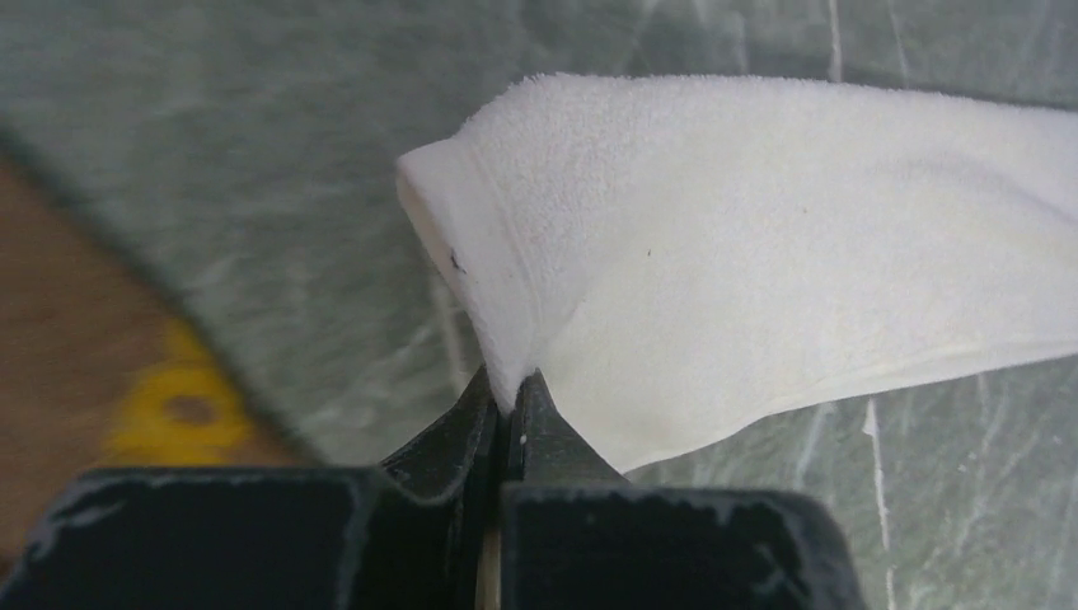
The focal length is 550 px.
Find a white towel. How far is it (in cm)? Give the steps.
Location: (750, 248)
Opposite edges: (737, 78), (737, 430)
Span in pixels = 430 - 78 = 352 px
Real span ≈ 16.5 cm
Distance from the camera = focal length × real span / span in pixels = 550 × 16.5 / 352 = 25.8 cm
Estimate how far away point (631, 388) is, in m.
0.235
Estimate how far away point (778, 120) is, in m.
0.250
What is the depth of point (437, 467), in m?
0.078
